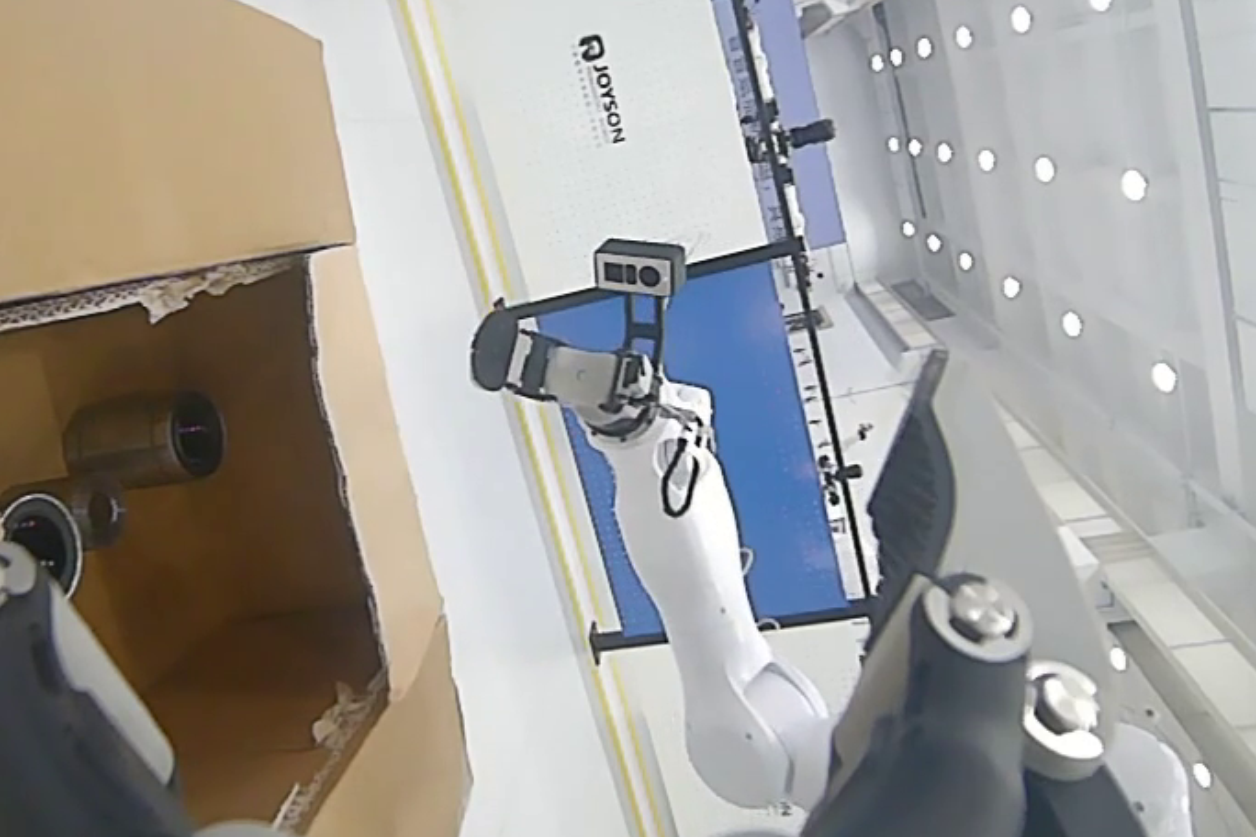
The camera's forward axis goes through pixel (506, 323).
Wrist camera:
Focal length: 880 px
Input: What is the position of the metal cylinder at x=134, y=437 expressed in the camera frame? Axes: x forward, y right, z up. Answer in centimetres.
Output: 45.9, -19.3, -5.6
